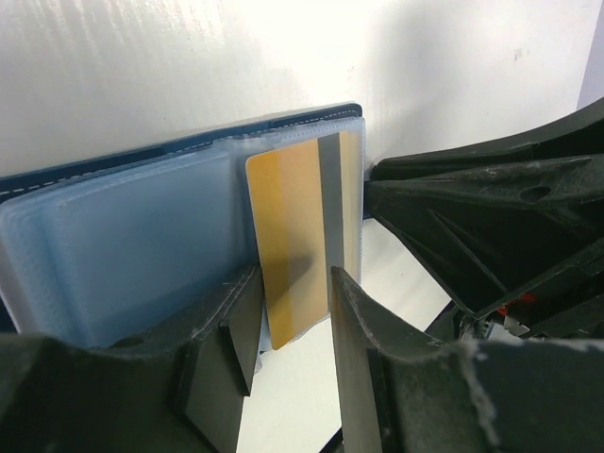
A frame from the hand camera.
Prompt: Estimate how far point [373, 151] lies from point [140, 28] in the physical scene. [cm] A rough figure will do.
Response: 12

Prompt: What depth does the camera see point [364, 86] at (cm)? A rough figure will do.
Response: 17

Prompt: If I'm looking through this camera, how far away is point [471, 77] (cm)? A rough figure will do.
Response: 25

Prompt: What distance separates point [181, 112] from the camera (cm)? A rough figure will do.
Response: 11

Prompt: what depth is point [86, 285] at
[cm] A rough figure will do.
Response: 10

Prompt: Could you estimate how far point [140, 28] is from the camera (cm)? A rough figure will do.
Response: 10

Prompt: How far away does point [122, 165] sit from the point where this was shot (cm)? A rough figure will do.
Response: 10

